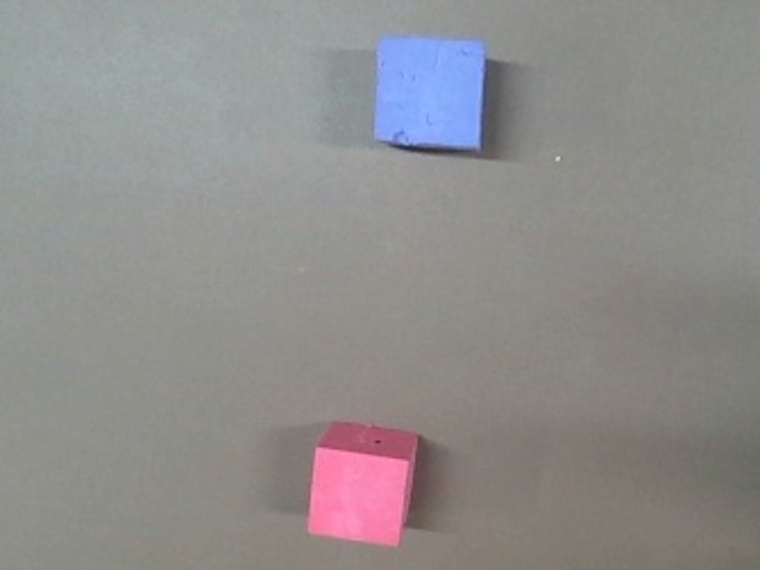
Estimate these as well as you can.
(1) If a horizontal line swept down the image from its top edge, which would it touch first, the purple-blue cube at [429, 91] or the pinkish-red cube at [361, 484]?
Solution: the purple-blue cube
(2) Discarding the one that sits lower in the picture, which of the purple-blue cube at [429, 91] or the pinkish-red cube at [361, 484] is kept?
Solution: the purple-blue cube
